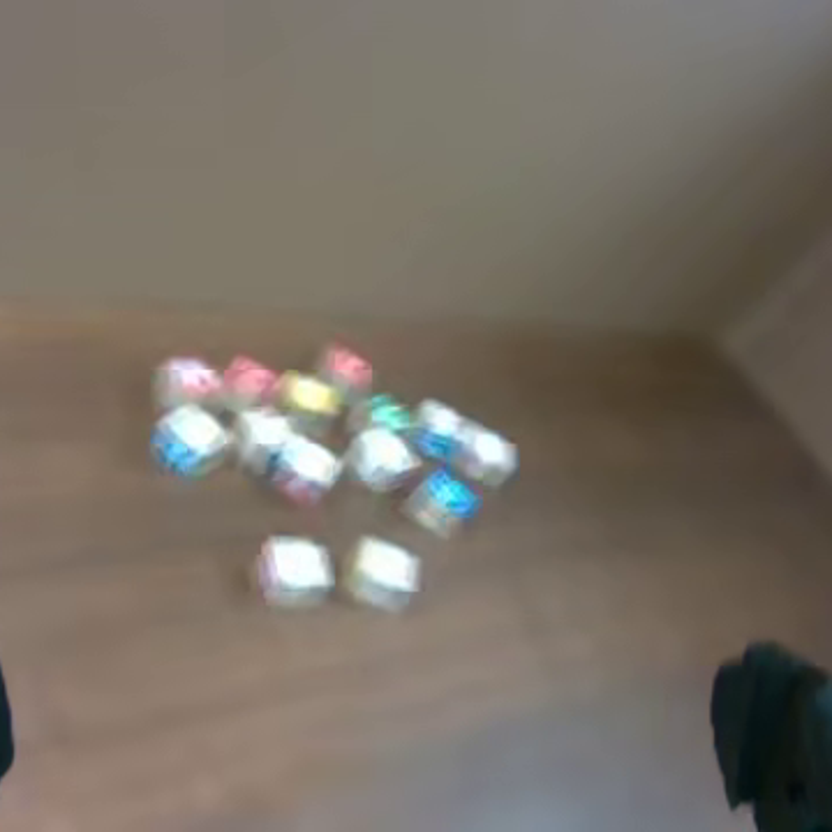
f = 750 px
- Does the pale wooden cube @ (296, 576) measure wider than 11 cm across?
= No
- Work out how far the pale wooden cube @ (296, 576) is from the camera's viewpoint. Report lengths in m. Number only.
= 0.468
